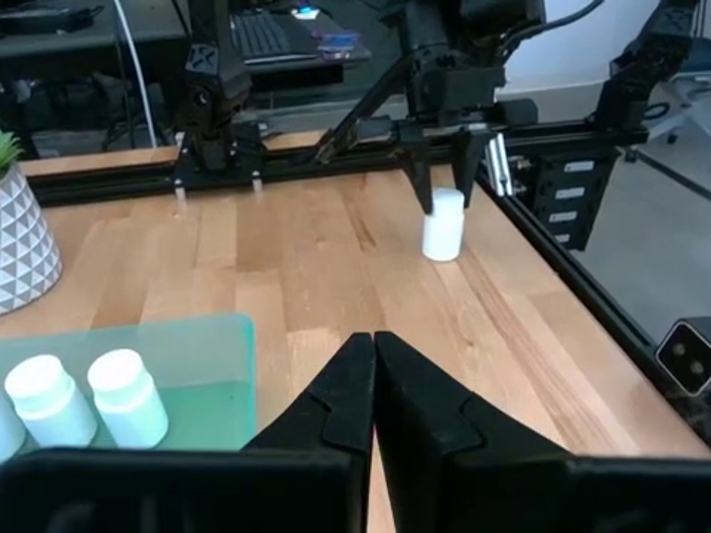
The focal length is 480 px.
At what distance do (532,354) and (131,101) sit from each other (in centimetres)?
86.1

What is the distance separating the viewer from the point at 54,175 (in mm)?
659

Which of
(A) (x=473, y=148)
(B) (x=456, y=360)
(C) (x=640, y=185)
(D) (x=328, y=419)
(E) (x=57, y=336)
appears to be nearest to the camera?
(D) (x=328, y=419)

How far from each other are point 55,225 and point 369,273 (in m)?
0.414

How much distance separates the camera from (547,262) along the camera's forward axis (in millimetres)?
538

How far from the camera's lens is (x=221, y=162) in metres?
0.648

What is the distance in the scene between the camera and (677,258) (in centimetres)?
194.6

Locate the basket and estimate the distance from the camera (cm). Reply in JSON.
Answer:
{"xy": [212, 363], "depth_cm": 37.5}

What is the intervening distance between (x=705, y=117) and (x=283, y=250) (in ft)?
10.407

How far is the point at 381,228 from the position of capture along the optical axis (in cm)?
57.9

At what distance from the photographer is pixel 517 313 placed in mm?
462

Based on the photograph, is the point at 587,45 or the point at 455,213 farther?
the point at 587,45

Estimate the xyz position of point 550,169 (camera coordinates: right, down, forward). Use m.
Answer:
(0.290, -0.145, 0.746)

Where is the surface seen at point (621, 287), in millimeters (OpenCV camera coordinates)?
(950, 78, 1801)

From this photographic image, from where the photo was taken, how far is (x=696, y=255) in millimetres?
1965

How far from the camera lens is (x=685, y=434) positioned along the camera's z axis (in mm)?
362

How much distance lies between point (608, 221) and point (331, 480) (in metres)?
2.404

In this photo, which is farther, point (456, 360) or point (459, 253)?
point (459, 253)
